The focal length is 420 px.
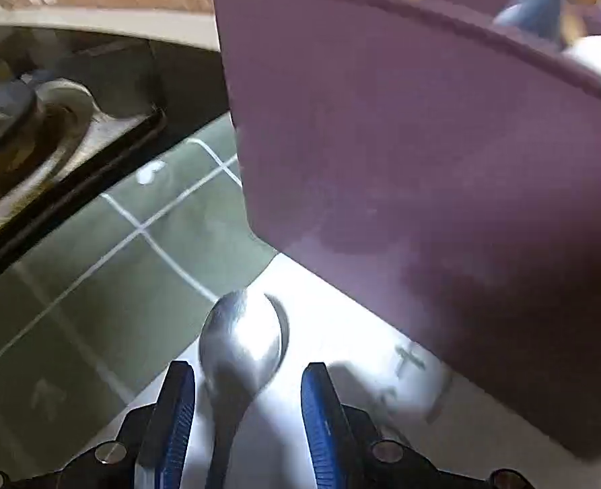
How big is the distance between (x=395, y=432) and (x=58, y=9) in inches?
26.88

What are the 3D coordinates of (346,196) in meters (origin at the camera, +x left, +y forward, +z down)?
(-0.013, 0.118, -0.014)

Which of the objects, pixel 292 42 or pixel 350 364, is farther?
pixel 350 364

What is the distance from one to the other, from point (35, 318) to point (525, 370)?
0.554 ft

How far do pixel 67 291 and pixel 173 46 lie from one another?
236 millimetres

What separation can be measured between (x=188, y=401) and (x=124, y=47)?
17.2cm

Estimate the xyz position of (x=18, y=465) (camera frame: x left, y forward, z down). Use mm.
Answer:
(96, 103, 77)

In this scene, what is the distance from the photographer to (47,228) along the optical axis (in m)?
0.167

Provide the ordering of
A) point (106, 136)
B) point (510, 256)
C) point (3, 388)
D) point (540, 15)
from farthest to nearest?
point (106, 136) > point (3, 388) > point (510, 256) > point (540, 15)

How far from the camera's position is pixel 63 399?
0.396ft

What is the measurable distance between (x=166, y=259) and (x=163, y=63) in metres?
0.184

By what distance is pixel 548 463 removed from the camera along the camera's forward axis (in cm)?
10.7

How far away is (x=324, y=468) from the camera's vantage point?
0.083 meters

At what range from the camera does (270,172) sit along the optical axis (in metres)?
0.136

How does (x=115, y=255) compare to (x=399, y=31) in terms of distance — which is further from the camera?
(x=115, y=255)

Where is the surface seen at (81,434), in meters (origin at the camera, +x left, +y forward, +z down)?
(0.073, 0.115, 0.064)

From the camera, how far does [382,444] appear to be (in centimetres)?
8.0

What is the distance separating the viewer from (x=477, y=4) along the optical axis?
0.384 feet

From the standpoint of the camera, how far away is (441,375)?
0.426ft

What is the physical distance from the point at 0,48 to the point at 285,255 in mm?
521

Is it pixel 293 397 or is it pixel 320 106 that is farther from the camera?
pixel 293 397

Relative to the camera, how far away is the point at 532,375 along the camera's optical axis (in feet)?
0.345

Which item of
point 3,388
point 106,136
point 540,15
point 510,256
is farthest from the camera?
point 106,136
